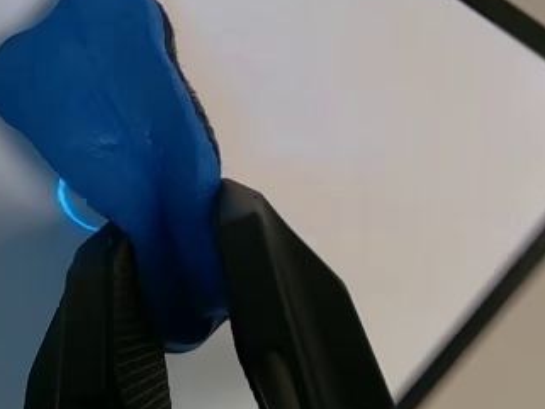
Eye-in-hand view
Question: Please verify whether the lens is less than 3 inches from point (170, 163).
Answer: no

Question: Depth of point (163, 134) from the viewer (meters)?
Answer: 0.12 meters

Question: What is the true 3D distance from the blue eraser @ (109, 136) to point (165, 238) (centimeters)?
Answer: 2 centimeters

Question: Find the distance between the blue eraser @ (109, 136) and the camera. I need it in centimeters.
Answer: 12 centimeters

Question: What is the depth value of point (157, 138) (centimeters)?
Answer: 12 centimeters

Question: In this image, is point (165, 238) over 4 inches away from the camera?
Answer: yes

